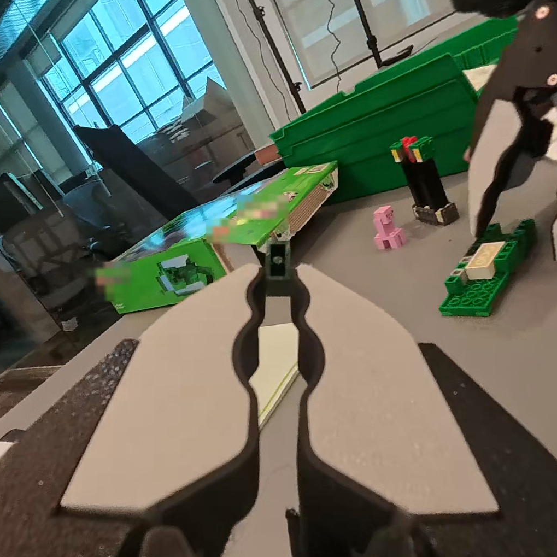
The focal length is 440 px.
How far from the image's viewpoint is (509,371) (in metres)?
0.227

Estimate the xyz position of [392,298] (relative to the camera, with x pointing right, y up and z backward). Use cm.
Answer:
(9.1, -1.8, -34.9)

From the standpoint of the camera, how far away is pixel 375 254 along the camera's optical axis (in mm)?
435

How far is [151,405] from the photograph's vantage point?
0.079 meters

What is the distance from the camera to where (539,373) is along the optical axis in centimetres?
21.7

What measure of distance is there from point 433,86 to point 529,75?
22.0cm

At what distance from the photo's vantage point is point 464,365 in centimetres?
24.6

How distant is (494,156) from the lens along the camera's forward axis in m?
0.305

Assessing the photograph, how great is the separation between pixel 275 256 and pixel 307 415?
0.073 meters

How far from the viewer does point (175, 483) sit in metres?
0.065

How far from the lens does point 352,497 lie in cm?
6.5

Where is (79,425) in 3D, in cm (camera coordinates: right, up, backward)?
(-3.4, -2.6, -7.4)

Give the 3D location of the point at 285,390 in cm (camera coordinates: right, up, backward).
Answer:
(0.6, -7.9, -30.0)

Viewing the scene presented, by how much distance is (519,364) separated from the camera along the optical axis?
0.228 m
